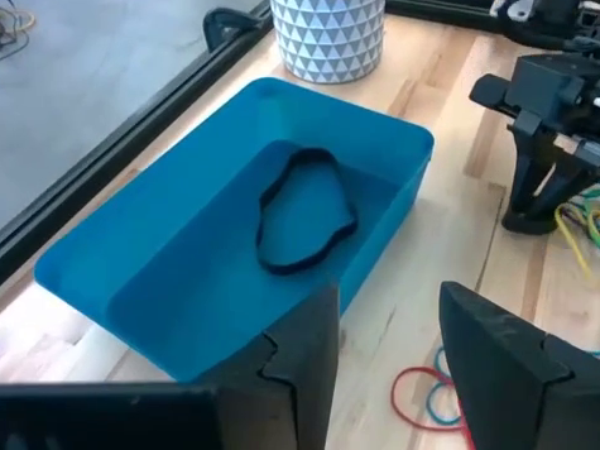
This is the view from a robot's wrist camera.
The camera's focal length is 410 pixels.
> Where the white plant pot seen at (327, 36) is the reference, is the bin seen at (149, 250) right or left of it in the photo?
Left
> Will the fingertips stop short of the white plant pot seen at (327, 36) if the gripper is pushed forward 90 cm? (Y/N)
N
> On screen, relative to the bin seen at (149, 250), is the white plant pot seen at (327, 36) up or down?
Up
